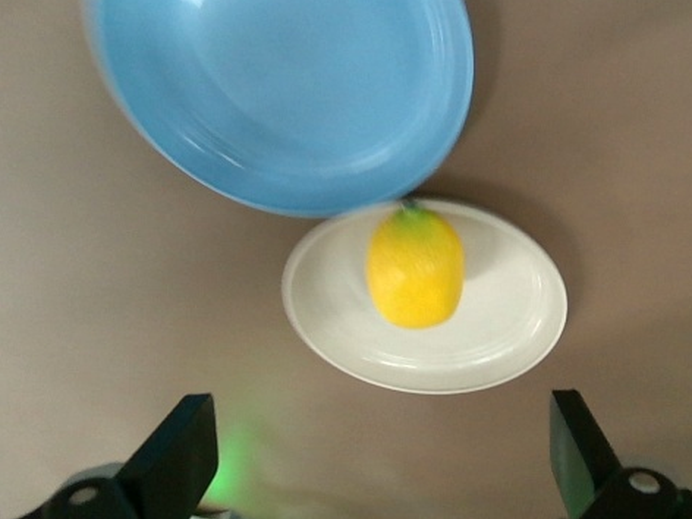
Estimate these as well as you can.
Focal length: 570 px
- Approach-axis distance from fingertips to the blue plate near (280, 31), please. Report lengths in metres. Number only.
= 0.148
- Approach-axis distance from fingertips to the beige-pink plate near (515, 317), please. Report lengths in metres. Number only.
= 0.233
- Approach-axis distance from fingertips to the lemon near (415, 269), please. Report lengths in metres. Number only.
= 0.159
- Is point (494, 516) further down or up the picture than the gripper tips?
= Down.
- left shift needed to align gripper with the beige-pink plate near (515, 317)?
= No.
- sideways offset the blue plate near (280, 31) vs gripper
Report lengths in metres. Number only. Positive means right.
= -0.062
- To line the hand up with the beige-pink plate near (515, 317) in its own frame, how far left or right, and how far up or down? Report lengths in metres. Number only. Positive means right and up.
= 0.079, -0.056
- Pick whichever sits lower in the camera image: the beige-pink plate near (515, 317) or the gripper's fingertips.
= The gripper's fingertips.
